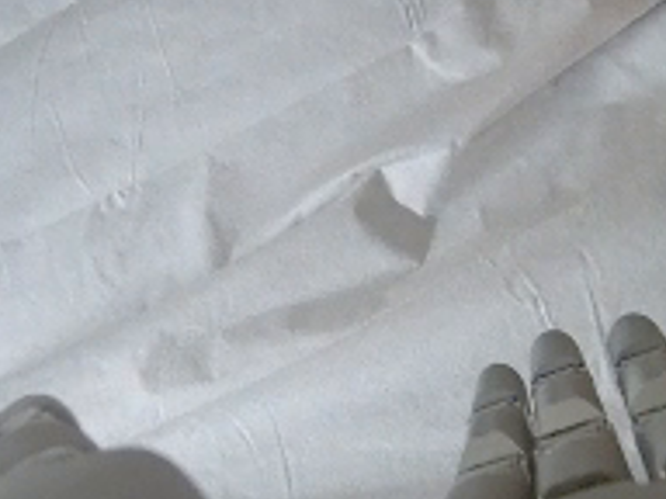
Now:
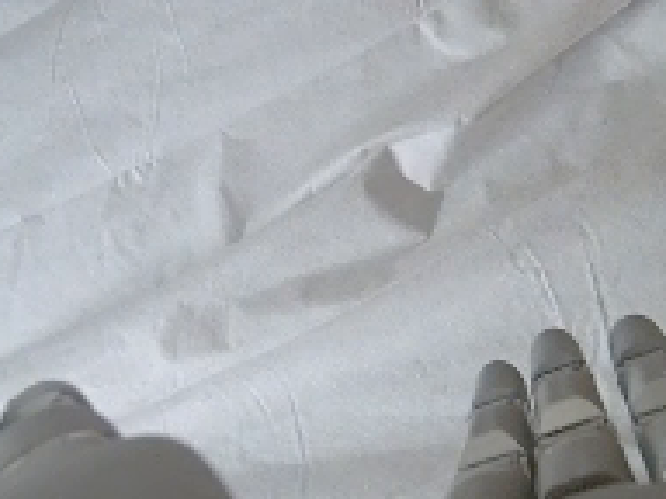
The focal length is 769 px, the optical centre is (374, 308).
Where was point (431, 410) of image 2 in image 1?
[424, 444]
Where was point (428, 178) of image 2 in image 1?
[421, 203]
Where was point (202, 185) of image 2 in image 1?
[187, 209]
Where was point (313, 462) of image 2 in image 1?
out of view
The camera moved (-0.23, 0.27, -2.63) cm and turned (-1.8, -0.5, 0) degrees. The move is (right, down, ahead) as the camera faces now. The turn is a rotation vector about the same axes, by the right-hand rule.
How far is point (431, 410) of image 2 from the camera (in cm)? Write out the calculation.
In image 1: (424, 444)
Lens distortion: small, but non-square pixels can throw off triangulation
Depth ≈ 62.5 cm
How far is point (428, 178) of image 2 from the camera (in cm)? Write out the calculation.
In image 1: (421, 203)
Lens distortion: small, but non-square pixels can throw off triangulation
Depth ≈ 63.1 cm
